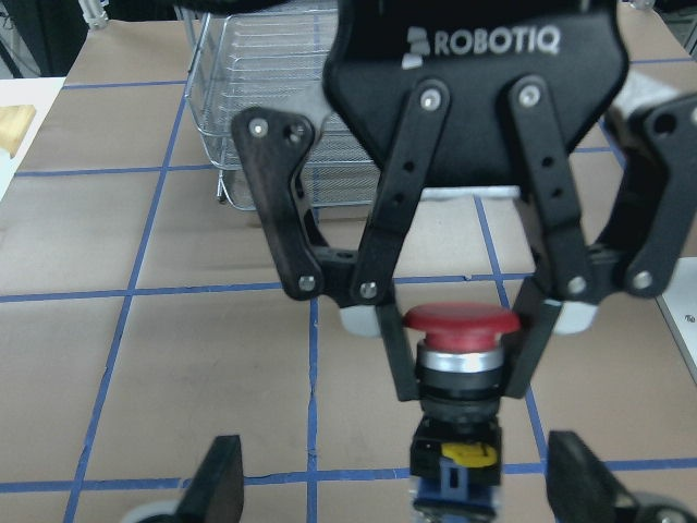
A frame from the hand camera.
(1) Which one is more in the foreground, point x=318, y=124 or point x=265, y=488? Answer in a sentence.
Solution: Point x=318, y=124 and point x=265, y=488 differ in depth, and the closer of them is point x=318, y=124.
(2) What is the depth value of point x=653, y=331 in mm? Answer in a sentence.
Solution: Point x=653, y=331 is at a depth of 613 millimeters.
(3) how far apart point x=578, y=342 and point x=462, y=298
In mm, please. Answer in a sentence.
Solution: From point x=578, y=342 to point x=462, y=298 it is 146 millimeters.
